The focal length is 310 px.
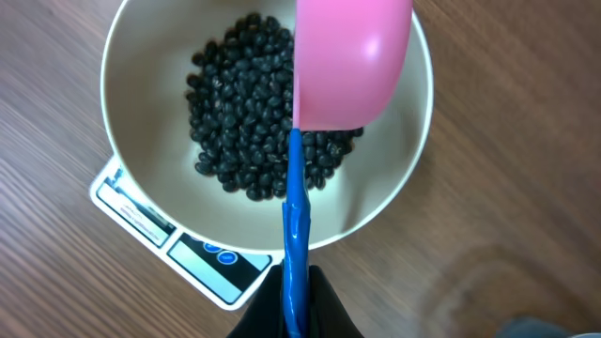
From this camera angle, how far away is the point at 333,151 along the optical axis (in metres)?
0.207

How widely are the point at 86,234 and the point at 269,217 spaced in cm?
17.4

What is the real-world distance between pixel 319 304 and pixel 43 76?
11.88 inches

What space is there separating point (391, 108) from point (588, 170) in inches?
8.44

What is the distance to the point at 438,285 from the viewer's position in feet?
0.869

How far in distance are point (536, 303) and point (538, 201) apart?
3.60 inches

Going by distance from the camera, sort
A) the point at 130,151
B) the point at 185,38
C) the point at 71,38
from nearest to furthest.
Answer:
1. the point at 130,151
2. the point at 185,38
3. the point at 71,38

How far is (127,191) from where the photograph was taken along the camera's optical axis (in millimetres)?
236

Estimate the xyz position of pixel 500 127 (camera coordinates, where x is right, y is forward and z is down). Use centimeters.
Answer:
(17.5, 26.1, -3.6)

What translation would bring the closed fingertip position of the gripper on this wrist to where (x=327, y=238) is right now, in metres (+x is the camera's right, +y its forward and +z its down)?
(0.016, 0.062, 0.001)

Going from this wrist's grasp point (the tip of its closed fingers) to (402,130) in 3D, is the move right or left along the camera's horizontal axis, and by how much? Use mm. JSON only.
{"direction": "right", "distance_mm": 60}

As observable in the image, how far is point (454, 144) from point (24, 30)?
1.218 feet

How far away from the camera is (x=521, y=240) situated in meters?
0.265

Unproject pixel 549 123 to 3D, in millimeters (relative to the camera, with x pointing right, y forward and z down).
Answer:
(219, 262, -39)

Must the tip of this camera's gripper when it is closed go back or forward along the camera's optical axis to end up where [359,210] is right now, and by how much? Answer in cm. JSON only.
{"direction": "forward", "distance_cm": 7.3}

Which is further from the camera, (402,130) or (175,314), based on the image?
(175,314)

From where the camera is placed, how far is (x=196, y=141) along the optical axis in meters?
0.208

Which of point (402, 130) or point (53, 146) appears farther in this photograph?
point (53, 146)

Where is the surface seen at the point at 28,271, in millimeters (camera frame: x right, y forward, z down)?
(-228, 256, 88)

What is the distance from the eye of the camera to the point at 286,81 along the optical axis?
0.204m

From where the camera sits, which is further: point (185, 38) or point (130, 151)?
point (185, 38)

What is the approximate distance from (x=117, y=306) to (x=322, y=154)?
0.220 meters

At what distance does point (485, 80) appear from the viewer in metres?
0.259

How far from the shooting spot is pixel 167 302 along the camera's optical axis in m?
0.259

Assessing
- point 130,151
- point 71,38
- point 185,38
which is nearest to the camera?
point 130,151

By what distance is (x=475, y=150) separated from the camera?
261 mm

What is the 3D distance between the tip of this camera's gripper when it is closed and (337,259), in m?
0.176
